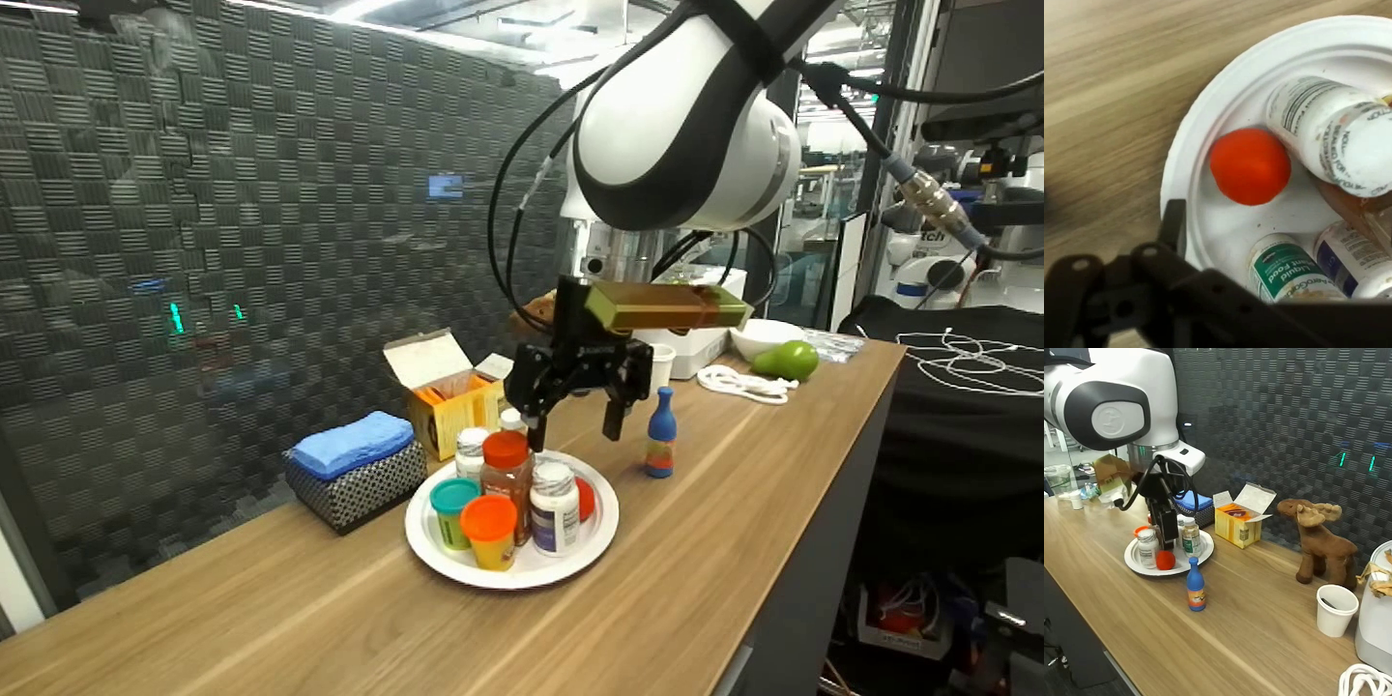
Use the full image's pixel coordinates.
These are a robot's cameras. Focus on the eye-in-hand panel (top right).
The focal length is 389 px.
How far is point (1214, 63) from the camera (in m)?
0.222
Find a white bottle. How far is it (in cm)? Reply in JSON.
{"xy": [1323, 120], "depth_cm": 16.8}
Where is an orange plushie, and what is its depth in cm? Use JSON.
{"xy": [1250, 166], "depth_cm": 19.9}
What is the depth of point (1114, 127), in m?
0.225
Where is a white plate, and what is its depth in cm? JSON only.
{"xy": [1349, 27], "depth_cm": 20.8}
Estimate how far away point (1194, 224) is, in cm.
23.6
